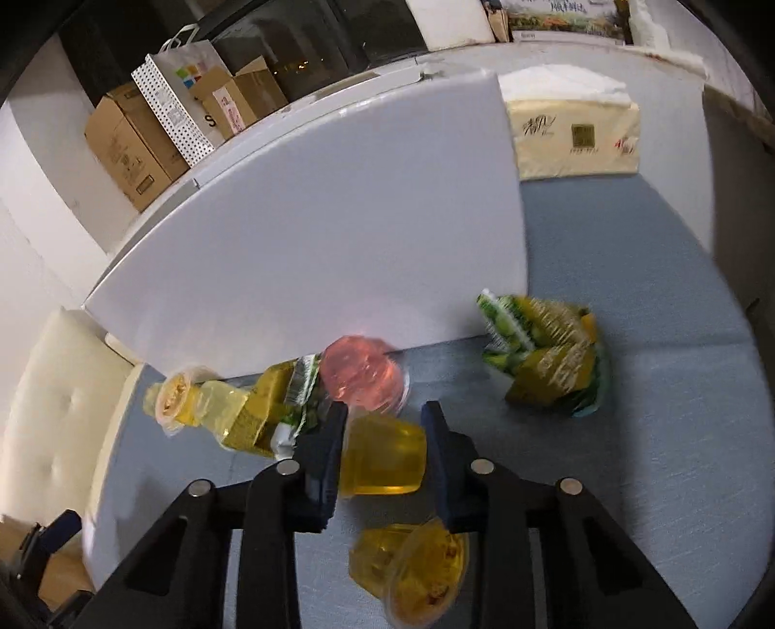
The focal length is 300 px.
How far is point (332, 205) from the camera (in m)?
0.090
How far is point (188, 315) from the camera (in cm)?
13.8
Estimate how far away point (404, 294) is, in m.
0.124
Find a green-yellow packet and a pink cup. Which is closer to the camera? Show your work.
Green-yellow packet: at (547, 353), depth ≈ 9.6 cm
Pink cup: at (361, 375), depth ≈ 13.2 cm
Compare the depths: 9.6 < 13.2
Answer: green-yellow packet
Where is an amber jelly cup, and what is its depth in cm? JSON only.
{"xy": [382, 457], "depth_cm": 10.1}
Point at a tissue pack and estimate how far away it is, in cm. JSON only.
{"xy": [576, 138], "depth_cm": 16.6}
